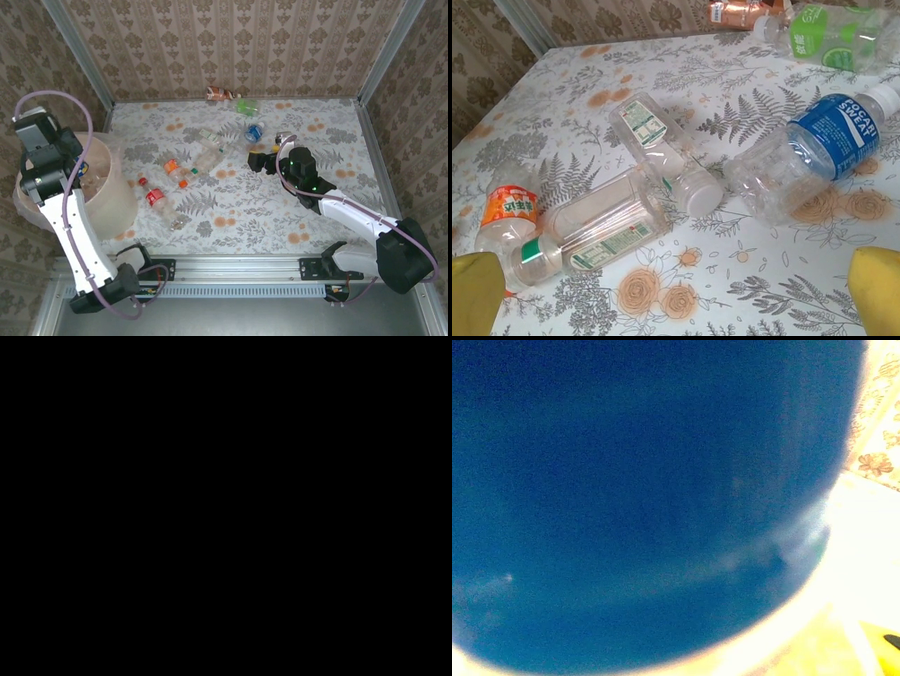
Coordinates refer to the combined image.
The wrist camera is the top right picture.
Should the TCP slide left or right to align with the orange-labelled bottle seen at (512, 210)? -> left
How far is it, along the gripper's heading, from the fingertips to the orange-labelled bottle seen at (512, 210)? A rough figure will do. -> 9 inches
